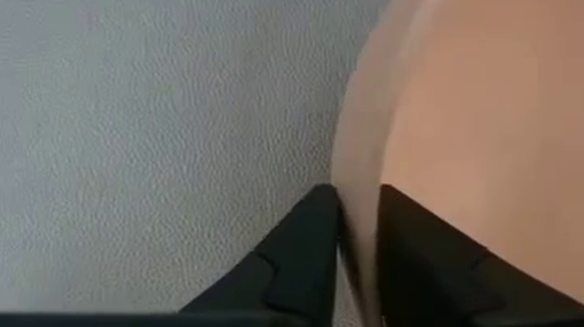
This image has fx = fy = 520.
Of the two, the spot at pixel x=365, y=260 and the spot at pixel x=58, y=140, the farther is the spot at pixel x=58, y=140.
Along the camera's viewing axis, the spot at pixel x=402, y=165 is 14.5 centimeters out.
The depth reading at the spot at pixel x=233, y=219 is 16.4 centimeters.
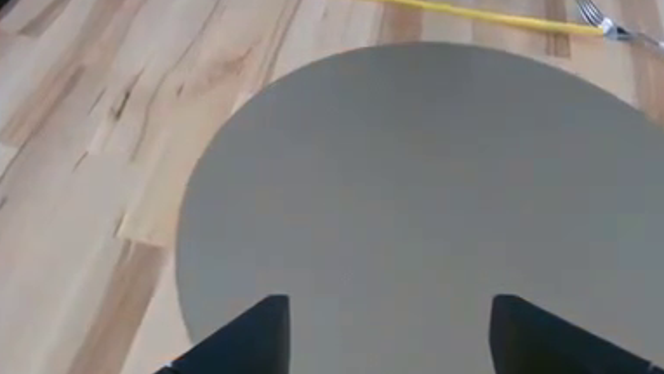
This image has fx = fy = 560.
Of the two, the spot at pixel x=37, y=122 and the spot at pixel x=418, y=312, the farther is the spot at pixel x=37, y=122.
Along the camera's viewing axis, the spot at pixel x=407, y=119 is 42.9 centimeters out.
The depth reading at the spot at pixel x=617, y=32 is 51.0 centimeters.
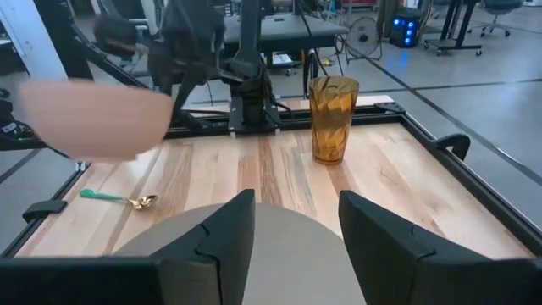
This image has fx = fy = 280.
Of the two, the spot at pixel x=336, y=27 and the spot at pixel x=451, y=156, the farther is the spot at pixel x=336, y=27.
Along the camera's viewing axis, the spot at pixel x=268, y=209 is 44.9 centimeters out.
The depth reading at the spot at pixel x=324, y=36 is 99.6 centimeters.
